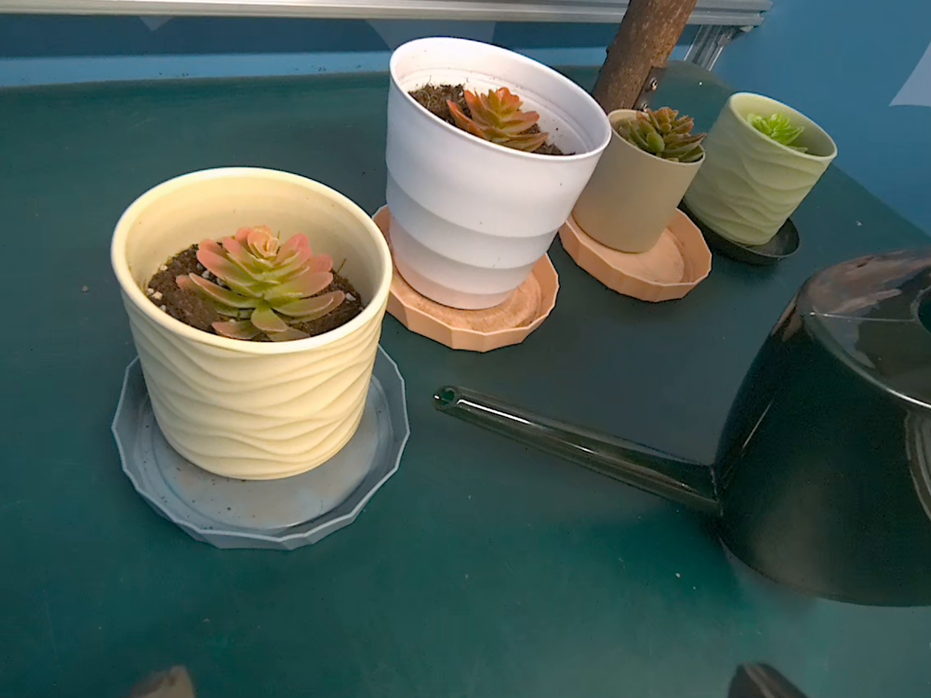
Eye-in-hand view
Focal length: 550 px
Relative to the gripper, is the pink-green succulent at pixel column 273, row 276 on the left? Yes
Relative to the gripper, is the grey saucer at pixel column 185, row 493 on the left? Yes
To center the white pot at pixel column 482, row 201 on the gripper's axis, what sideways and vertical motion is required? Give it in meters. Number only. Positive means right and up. 0.009, 0.021
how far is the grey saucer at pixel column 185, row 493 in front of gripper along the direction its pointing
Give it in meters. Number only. 0.133
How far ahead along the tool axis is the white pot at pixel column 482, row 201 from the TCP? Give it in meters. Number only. 0.234
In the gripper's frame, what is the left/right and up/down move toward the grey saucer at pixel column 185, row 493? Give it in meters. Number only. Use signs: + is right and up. -0.125, -0.077
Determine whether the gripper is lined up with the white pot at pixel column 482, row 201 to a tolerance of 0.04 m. Yes
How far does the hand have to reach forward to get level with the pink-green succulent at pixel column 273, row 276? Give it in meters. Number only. 0.158
